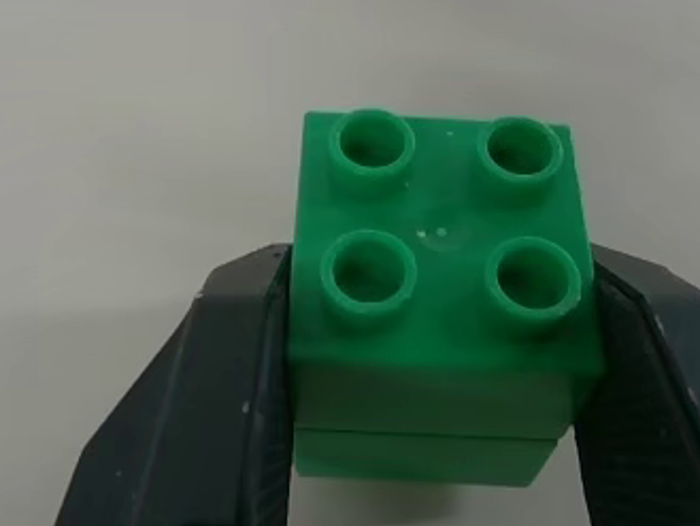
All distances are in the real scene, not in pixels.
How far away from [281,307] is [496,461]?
36mm

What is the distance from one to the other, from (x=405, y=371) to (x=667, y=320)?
0.99 inches

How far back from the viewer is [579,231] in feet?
0.294

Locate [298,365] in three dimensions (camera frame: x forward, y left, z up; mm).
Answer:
(83, 5, -10)

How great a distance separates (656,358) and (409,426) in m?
0.033

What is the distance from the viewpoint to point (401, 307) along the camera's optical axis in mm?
82

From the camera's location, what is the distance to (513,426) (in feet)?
0.308

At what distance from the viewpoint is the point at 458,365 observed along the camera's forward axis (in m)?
0.082

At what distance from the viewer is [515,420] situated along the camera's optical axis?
0.092 metres

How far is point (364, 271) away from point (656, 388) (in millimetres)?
32

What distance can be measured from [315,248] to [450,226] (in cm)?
1.5

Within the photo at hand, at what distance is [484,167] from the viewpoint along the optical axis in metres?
0.089

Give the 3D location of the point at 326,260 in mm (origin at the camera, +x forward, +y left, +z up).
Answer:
(83, 2, 0)

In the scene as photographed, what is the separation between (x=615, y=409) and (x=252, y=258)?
0.130 ft

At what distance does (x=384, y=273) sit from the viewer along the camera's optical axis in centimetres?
8.7

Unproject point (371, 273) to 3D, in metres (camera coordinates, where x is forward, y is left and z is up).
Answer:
(0.088, -0.002, -0.001)

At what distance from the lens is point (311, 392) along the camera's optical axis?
0.089 metres

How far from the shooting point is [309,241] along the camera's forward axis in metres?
0.089
